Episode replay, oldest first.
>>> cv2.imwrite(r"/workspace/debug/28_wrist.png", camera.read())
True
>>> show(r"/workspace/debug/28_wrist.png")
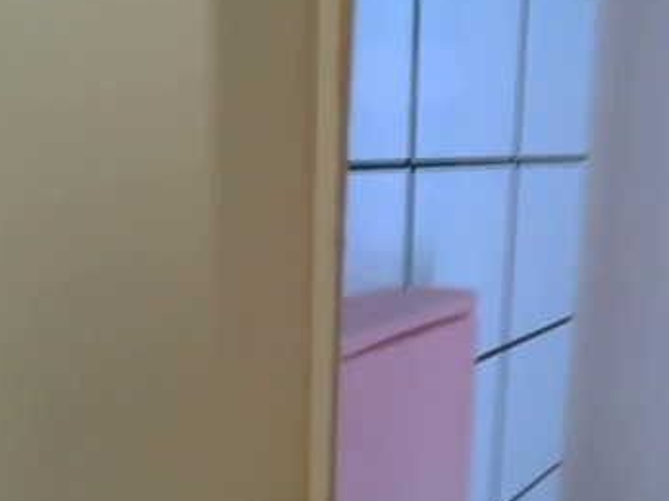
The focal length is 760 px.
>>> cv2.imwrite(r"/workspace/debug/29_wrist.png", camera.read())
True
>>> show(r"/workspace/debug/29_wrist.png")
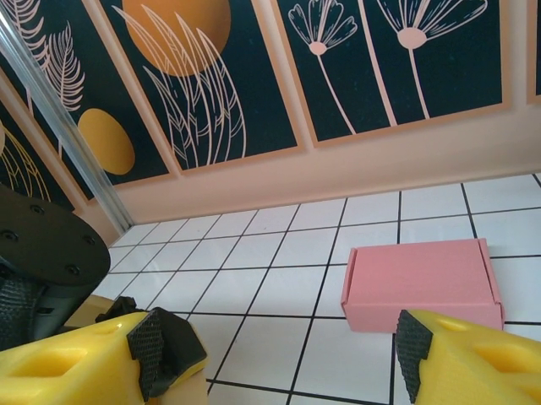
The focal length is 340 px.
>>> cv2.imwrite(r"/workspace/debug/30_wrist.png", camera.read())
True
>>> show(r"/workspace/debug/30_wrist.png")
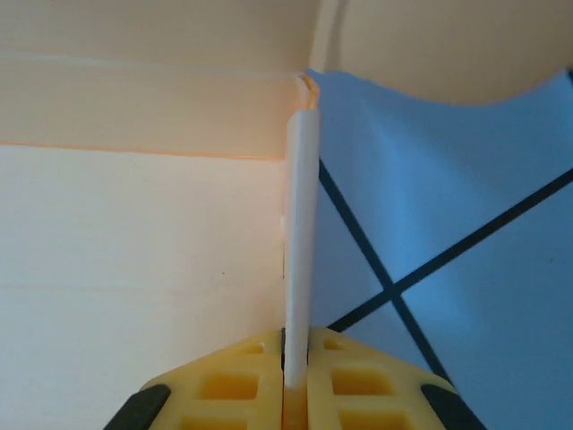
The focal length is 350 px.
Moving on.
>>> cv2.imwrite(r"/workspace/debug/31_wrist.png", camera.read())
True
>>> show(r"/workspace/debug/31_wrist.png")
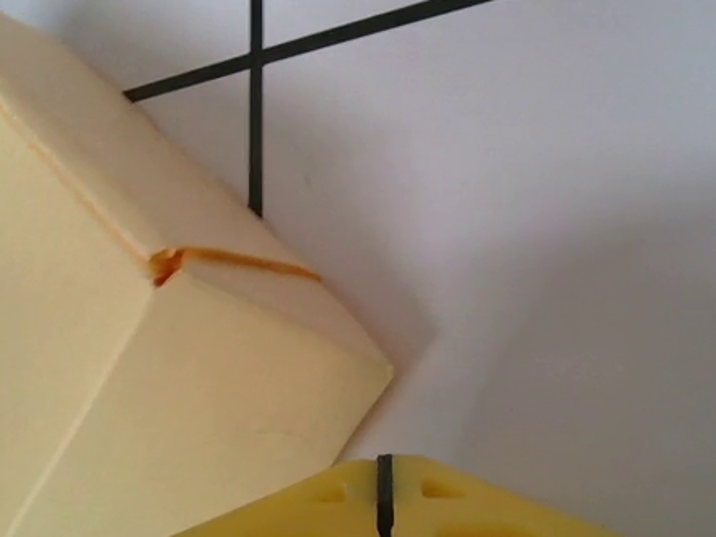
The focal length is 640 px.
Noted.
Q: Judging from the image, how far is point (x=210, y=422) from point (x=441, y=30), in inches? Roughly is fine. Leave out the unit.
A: 3
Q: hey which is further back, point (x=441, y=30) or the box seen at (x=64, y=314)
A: point (x=441, y=30)
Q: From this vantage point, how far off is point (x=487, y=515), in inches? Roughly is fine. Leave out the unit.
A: 3
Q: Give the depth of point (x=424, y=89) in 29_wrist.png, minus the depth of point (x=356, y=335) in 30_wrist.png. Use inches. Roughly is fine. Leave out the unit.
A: 17
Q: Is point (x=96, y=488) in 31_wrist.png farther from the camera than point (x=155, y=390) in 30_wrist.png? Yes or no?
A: yes
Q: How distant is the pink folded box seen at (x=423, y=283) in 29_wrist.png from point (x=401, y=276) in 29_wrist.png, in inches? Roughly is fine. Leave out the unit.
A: 1
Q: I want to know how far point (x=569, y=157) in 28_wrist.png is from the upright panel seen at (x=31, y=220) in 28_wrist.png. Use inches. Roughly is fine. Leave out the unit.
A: 15
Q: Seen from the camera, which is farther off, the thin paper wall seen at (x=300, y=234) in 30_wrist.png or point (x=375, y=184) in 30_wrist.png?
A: point (x=375, y=184) in 30_wrist.png
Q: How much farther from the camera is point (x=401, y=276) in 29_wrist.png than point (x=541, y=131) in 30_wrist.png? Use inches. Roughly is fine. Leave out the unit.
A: 10
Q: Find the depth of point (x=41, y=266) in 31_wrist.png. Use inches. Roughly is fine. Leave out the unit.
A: 4
